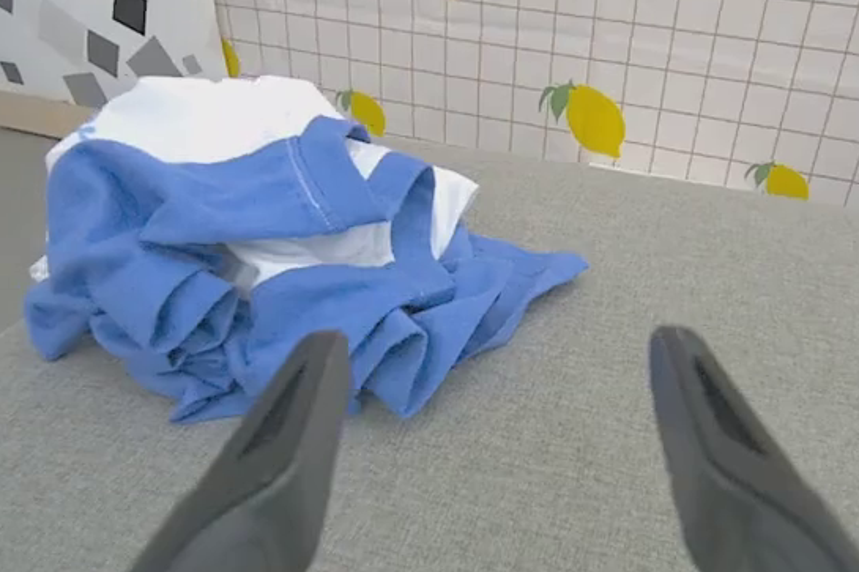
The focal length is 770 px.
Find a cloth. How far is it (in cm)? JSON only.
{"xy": [148, 213], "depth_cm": 29.9}
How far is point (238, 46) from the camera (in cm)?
113.4
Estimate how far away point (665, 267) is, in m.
0.394
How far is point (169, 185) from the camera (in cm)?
29.1
